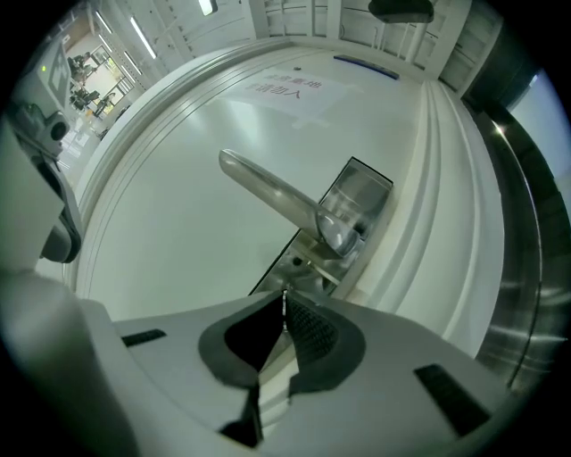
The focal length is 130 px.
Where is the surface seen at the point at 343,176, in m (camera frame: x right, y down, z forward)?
(0.072, -0.064, 0.156)

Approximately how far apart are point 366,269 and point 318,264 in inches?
2.02

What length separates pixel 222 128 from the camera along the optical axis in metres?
0.217

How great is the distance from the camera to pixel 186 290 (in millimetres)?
144

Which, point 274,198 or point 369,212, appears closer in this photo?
point 274,198

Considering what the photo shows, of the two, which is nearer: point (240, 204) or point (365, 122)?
point (240, 204)

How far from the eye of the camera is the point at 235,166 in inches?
3.88

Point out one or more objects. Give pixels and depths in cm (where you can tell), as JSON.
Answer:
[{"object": "metal lock plate", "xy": [357, 201], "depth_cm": 14.5}, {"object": "thin metal key", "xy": [284, 297]}]

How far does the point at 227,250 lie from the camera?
0.502ft

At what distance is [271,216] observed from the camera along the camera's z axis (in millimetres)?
158

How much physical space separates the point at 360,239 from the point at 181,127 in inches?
17.98

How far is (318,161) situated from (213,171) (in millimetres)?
157

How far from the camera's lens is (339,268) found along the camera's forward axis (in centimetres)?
12.5

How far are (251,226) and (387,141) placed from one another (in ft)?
0.840

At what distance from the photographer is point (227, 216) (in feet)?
0.539

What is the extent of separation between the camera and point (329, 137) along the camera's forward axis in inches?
7.16

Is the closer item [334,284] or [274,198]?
[274,198]

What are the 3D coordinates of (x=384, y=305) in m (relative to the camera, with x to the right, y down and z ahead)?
(0.085, 0.069, 0.092)
